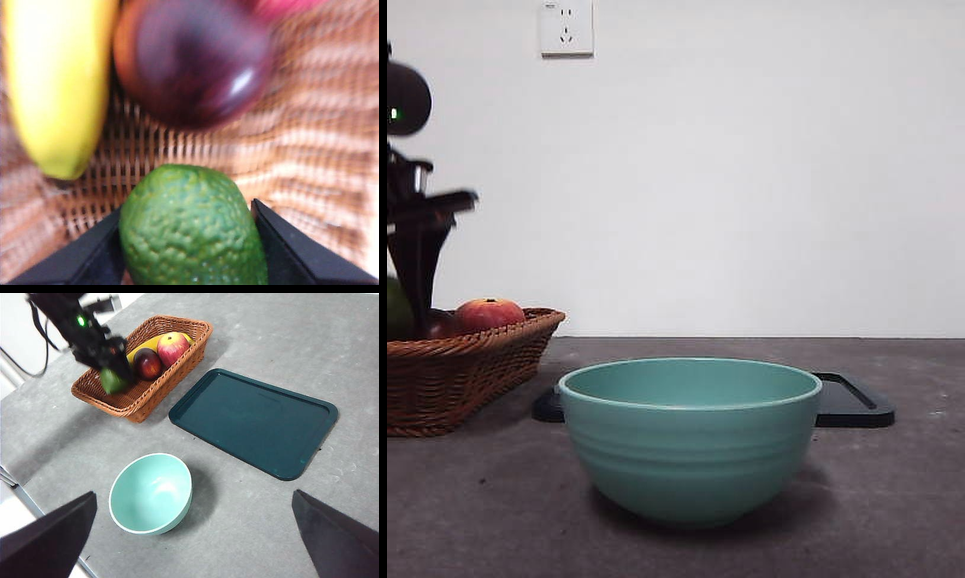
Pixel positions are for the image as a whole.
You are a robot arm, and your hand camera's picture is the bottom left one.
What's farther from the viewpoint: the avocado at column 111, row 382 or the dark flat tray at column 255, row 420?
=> avocado
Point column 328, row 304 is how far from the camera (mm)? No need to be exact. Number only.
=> 625
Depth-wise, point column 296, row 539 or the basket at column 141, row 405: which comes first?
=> point column 296, row 539
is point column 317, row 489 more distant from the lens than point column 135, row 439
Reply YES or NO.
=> NO
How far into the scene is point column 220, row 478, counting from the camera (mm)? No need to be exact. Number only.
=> 417
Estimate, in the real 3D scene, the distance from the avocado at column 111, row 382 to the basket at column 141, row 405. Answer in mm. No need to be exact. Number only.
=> 104
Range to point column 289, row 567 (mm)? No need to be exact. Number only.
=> 321
